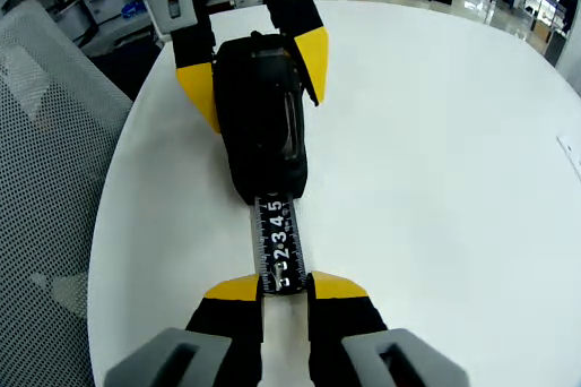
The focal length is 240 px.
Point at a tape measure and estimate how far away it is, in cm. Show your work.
Position in the image: (282, 272)
Endpoints: (257, 247), (299, 240)
Size in the image = √((299 − 257)² + (247 − 240)²) = 43 px
Physical size ≈ 2.2 cm
Depth = focal length × physical size / size in the image = 240 × 2.2 / 43 = 12.3 cm
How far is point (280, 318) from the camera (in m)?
0.110
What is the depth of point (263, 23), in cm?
34.3
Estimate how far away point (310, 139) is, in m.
0.184
